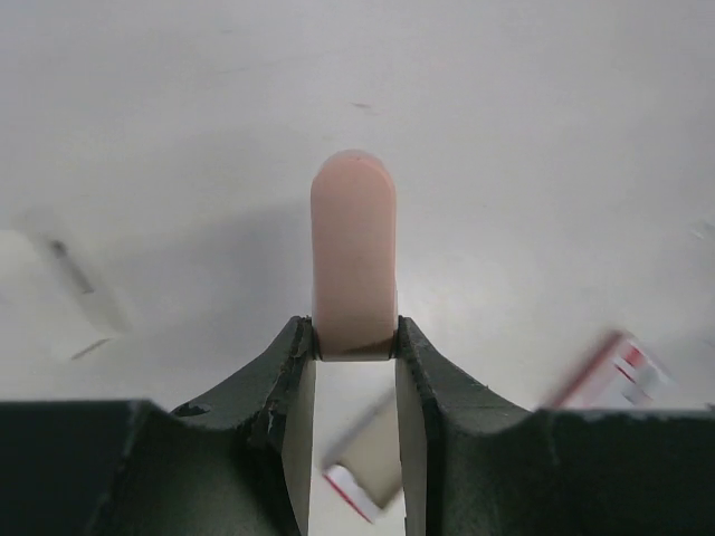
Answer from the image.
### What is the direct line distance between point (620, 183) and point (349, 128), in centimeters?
They're about 17.3 centimeters apart.

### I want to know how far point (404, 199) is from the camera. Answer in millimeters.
252 millimeters or so.

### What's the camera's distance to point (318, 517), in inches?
It's 9.2 inches away.

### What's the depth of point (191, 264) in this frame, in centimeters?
Point (191, 264) sits about 23.4 centimeters away.

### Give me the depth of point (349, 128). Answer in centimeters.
25.1 centimeters.

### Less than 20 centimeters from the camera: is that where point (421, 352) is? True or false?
true

